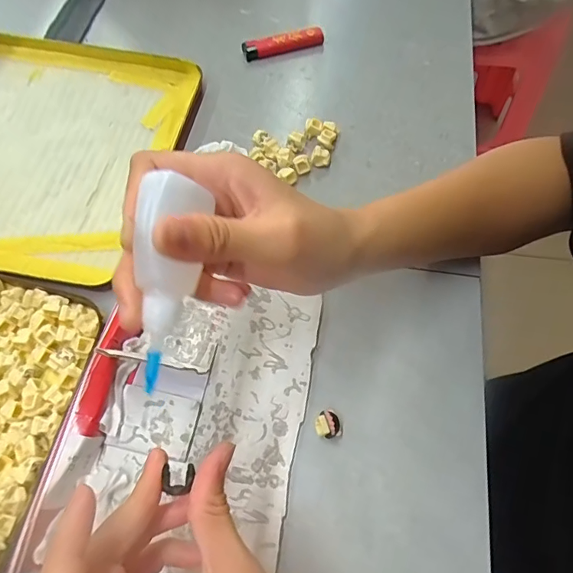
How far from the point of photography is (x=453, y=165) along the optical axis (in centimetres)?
36.9

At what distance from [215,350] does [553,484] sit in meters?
0.34

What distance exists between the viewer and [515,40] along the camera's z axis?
0.89 meters

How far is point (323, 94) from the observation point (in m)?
0.41

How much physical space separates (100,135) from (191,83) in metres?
0.10

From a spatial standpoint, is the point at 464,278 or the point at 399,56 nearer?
the point at 464,278

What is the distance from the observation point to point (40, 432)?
268 mm

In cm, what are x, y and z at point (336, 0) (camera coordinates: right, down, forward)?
(7.0, -39.9, 61.8)

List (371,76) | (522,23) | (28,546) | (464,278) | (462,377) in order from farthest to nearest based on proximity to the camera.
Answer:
(522,23)
(371,76)
(464,278)
(462,377)
(28,546)

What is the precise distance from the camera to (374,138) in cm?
38.6

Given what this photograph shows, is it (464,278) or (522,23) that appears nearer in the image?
(464,278)

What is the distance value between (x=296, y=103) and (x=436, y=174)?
14.1 cm

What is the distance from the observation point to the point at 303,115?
39.6cm

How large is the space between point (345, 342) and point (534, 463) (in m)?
0.26

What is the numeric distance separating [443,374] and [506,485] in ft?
0.70

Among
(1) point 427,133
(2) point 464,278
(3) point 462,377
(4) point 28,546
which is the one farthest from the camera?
(1) point 427,133

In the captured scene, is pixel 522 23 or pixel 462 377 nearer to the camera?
pixel 462 377

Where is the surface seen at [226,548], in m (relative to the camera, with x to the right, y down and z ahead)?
(-0.025, 0.107, 0.182)

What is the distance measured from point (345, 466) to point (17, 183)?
0.33 m

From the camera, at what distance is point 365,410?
0.28m

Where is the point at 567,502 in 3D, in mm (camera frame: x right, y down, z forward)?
(253, 195, 399)

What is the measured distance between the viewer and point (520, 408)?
1.370 feet

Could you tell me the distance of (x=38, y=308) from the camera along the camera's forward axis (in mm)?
305
